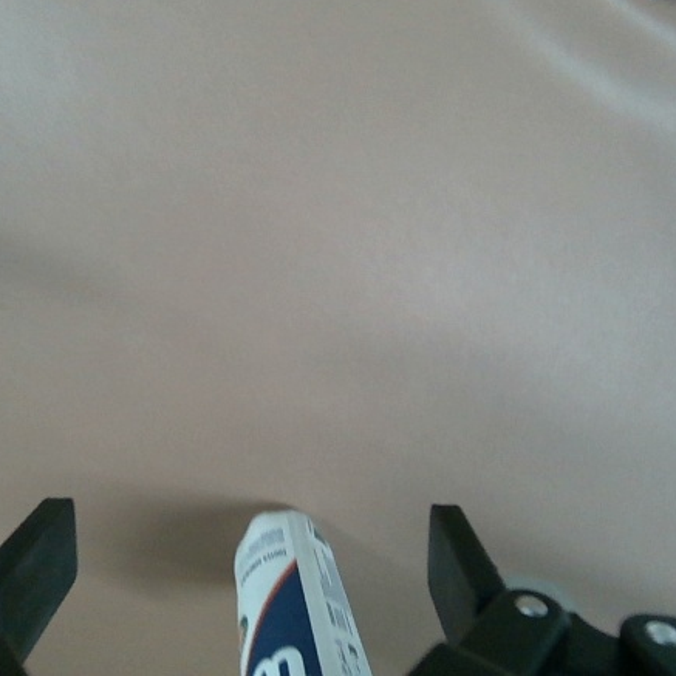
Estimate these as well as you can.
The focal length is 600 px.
Operator: Which way is the can near (x=294, y=600), left or right of the gripper jaws?
Robot: Right
Operator: Give the along-axis distance from the fingertip plane to the can near (x=294, y=600). No need to be exact.
Robot: 0.18 metres
